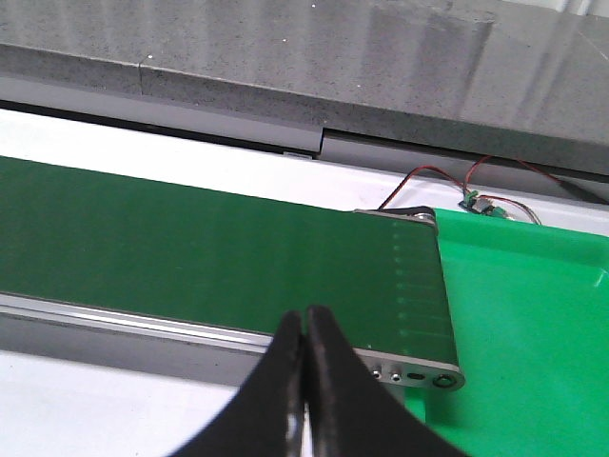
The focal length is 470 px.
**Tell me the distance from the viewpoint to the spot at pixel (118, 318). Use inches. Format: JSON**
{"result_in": 13}

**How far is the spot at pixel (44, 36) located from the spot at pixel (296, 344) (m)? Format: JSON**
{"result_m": 0.64}

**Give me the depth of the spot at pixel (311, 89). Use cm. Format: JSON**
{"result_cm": 56}

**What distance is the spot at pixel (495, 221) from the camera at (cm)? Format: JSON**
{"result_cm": 51}

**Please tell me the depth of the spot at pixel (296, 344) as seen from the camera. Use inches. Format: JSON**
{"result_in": 4}

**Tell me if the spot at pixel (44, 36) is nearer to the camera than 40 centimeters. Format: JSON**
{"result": false}

